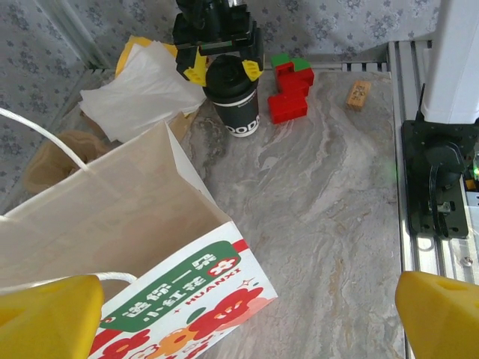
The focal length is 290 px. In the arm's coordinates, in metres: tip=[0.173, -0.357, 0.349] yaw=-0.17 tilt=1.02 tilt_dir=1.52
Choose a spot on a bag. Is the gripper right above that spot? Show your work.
Bag: at (138, 215)
Going straight down, the gripper lands at: (297, 346)
Gap right in the image ≈ -0.137 m
Gap up in the image ≈ 0.105 m
Image right, in the arm's axes = (cos(yaw), sin(yaw)) = (cos(-0.17), sin(-0.17)) = (0.986, -0.169)
Image up, in the arm's axes = (-sin(yaw), cos(yaw)) = (0.169, 0.986)
Move = gap right × image right + gap up × image up = -0.137 × (0.986, -0.169) + 0.105 × (0.169, 0.986) = (-0.117, 0.127) m
New position = tip + move = (0.173, -0.357) + (-0.117, 0.127) = (0.056, -0.230) m
Length of the move = √((-0.117)² + 0.127²) = 0.173 m
Lined up (within 0.02 m)? 0.173 ≥ 0.02, so no
